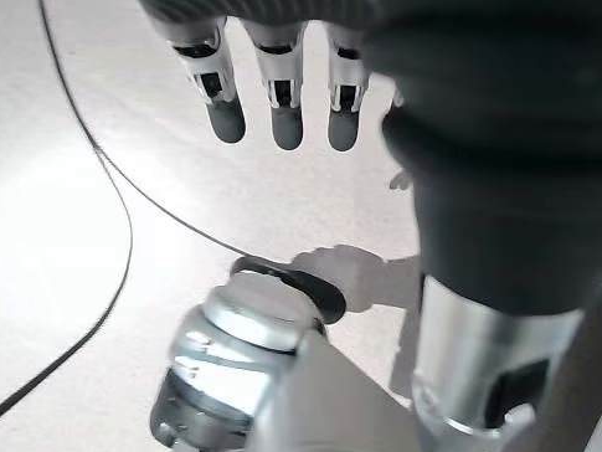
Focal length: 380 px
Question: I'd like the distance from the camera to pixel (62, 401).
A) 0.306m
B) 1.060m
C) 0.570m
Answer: C

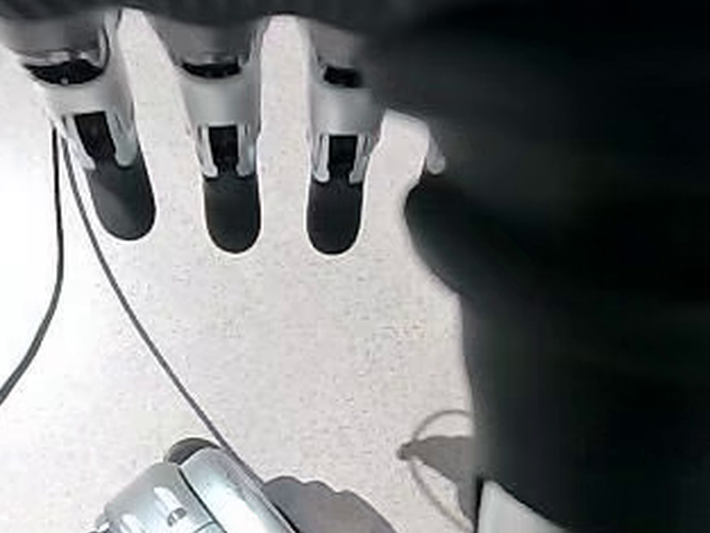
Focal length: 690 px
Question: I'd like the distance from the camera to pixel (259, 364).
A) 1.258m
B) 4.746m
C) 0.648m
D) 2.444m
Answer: C

